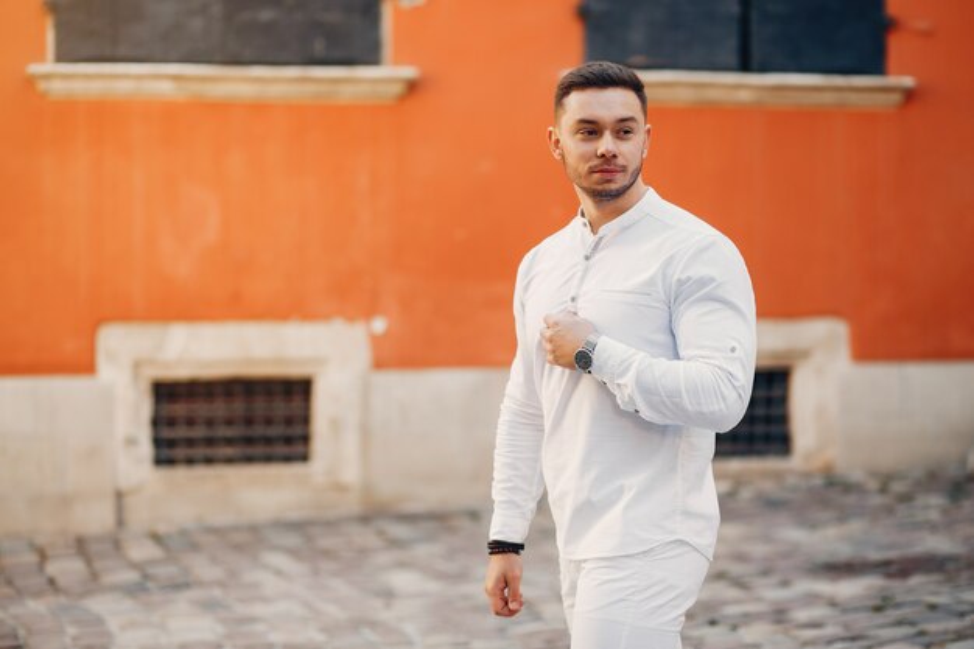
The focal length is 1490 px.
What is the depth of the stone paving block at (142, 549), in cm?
764.5
